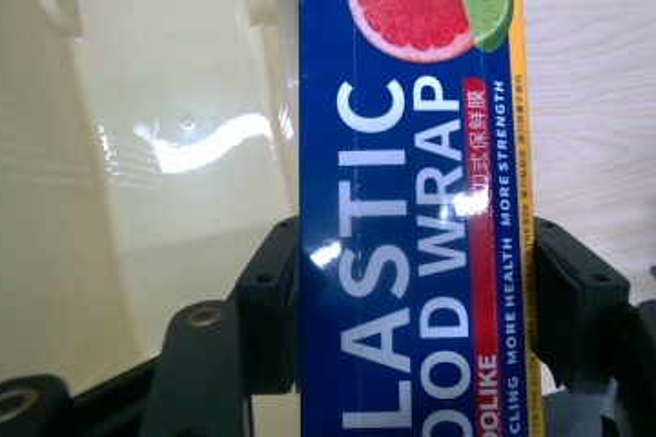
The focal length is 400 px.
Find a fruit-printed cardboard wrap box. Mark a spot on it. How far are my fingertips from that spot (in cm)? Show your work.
Where the fingertips would meet: at (407, 245), depth ≈ 11.4 cm
Fruit-printed cardboard wrap box: at (423, 366), depth ≈ 8.1 cm
Forward = object depth - fingertip depth = 8.1 - 11.4 = -3.3 cm
Right of the fingertips ≈ 0.1 cm
Down from the fingertips ≈ 2.3 cm
Total distance = sqrt(forward^2 + right^2 + down^2) = sqrt((-3.3)^2 + 0.1^2 + 2.3^2) = 4.0 cm
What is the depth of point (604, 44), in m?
0.396
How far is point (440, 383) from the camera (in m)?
0.081
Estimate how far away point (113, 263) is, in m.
0.302
